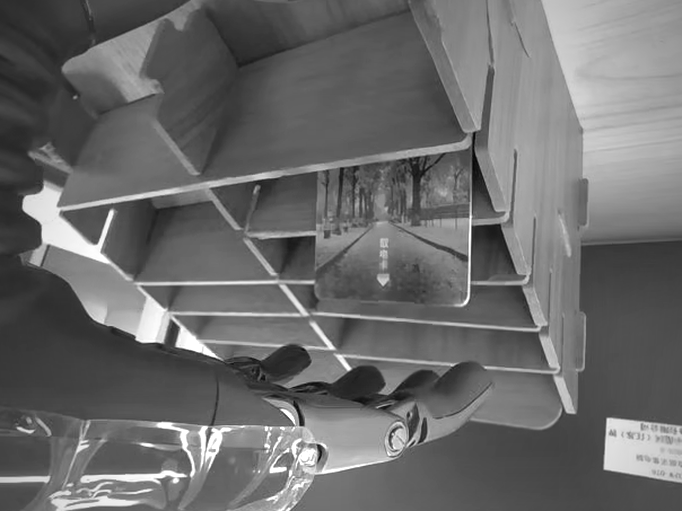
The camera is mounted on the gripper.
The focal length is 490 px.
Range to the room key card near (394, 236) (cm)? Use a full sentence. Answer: The z-distance from the camera to the room key card near (394, 236) is 16.3 cm.
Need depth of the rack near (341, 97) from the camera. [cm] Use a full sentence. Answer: From the viewpoint of this photo, the rack near (341, 97) is 16.5 cm away.
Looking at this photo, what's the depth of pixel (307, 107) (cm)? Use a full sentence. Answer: Pixel (307, 107) lies at roughly 17.2 cm from the camera.
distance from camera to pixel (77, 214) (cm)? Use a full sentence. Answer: The distance from the camera to pixel (77, 214) is 24.6 cm.
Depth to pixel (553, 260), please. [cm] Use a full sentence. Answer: From the lens, pixel (553, 260) is about 18.5 cm away.
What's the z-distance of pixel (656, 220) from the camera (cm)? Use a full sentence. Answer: Relative to the camera, pixel (656, 220) sits at a depth of 30.2 cm.
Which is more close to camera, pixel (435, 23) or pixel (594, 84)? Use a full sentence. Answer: Comparing pixel (435, 23) with pixel (594, 84), the nearer to the camera is pixel (435, 23).
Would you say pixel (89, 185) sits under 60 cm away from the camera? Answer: Yes.
